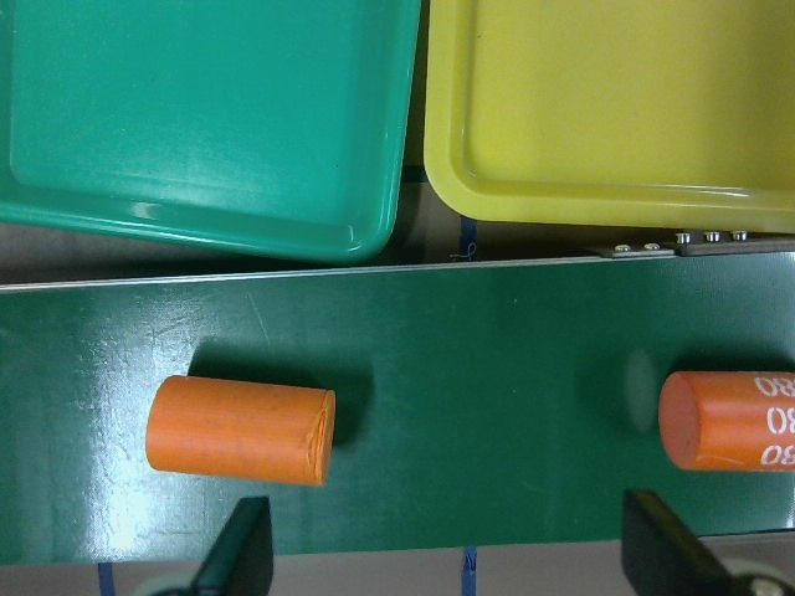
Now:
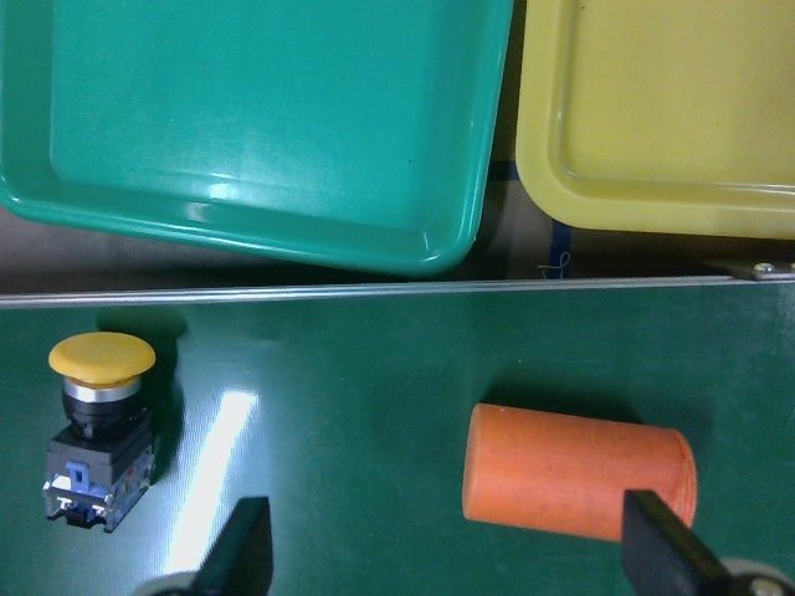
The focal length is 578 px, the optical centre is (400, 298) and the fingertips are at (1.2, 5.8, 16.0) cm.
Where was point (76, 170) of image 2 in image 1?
[35, 175]
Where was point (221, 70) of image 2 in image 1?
[169, 85]
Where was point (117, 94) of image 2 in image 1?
[73, 107]
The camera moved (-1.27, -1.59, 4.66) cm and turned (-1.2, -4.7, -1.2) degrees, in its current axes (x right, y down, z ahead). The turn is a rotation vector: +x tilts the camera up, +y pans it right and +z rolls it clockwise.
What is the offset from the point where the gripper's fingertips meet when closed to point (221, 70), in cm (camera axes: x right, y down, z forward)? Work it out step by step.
Match in image 1: (169, 85)
Lens distortion: small
Without the rotation = (169, 85) rotated by (1.2, 4.7, 1.2) degrees = (225, 73)
Disparity in x = 225 - 221 = 4 px, too small to triangulate
Depth ≈ 29.2 cm
Right of the camera = (x - centre x) · depth / focal length = (221 - 400) · 29.2 / 578 = -9.0 cm
Down from the camera = (y - centre y) · depth / focal length = (70 - 298) · 29.2 / 578 = -11.5 cm
From the fingertips = (right, down, depth) - fingertips = (-9.0, -11.5, 29.2) - (1.2, 5.8, 16.0) = (-10.2, -17.3, 13.2) cm
Would the fingertips close on that exact spot? no
